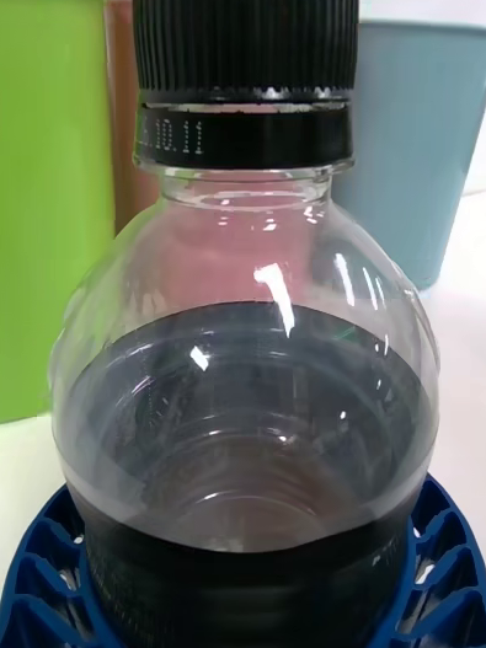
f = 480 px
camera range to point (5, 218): 9.0 in
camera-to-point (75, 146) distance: 9.4 in
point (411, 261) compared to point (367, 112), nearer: point (367, 112)
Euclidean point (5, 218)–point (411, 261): 12.9 in
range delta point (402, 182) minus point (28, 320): 5.0 in
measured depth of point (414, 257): 16.7 in
